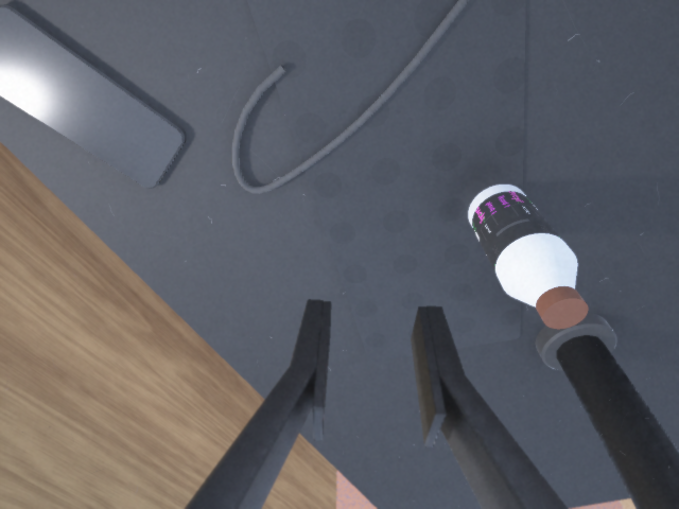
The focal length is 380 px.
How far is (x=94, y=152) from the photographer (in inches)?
13.92

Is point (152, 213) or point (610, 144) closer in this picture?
point (610, 144)

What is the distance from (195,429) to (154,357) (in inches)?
6.05

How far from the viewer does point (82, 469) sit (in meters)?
0.497

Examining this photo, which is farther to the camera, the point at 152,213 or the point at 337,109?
the point at 152,213

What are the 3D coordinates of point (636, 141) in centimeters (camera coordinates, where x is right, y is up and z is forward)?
(27.1, 10.3, 34.9)

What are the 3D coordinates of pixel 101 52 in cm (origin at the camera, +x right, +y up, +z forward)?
(-19.5, 16.6, 31.2)

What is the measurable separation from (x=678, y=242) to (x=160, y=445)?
0.757 meters

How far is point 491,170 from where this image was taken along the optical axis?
365 mm

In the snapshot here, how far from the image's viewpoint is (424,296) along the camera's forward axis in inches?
18.11

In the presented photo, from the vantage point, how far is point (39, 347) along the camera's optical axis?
50.3 centimetres

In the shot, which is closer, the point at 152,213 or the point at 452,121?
the point at 452,121

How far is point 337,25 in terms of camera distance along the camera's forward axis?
297mm

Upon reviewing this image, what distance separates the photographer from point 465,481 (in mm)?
744

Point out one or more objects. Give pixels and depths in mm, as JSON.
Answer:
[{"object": "bottle", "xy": [527, 255], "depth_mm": 290}]

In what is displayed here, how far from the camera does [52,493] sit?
458mm

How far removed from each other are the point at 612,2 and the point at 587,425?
610 millimetres

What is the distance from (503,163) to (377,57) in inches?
6.05
